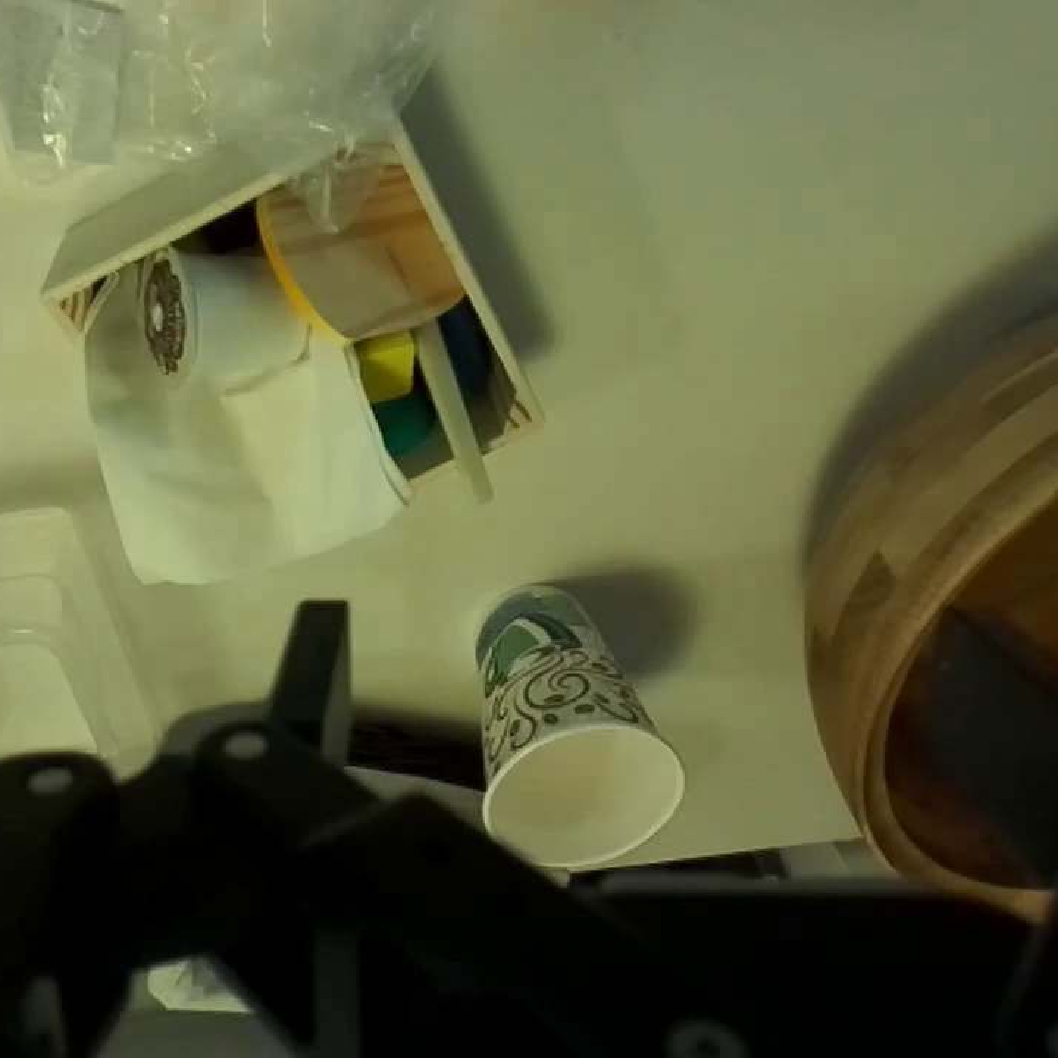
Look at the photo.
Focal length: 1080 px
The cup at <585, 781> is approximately 7.6 centimeters in width.
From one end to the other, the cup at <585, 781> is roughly 12.2 centimeters.
